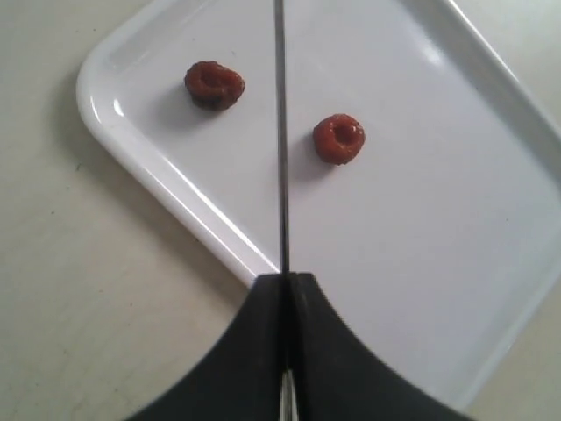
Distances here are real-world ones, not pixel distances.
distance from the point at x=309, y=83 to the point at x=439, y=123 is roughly 3 inches
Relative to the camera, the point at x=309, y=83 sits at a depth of 9 inches.
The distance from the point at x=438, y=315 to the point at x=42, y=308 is 8 inches.
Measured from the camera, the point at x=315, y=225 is 9 inches away.
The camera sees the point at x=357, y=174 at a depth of 9 inches.
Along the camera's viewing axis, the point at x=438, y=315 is 9 inches out.
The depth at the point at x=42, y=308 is 8 inches.
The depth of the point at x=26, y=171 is 8 inches.
